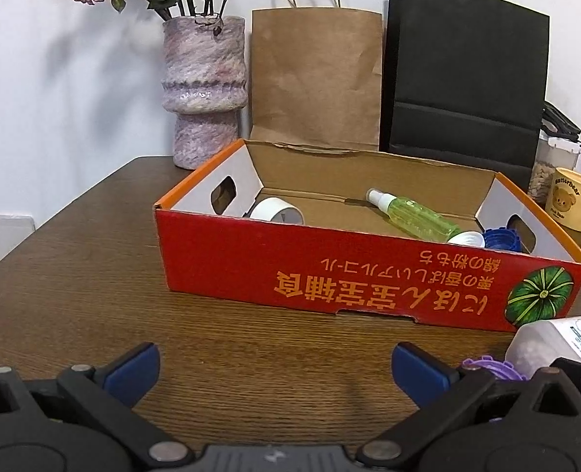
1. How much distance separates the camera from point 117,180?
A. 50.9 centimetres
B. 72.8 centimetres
A. 50.9 centimetres
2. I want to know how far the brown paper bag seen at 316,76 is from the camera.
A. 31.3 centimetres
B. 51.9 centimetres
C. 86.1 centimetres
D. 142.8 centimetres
B. 51.9 centimetres
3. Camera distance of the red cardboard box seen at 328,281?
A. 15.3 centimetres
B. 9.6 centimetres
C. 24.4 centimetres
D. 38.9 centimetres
C. 24.4 centimetres
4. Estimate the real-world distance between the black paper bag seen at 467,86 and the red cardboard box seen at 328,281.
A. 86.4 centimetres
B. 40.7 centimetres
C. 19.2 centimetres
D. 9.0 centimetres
B. 40.7 centimetres
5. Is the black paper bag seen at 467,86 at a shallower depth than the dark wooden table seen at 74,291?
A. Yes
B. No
B. No
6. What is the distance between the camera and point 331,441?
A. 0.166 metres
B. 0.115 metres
A. 0.166 metres
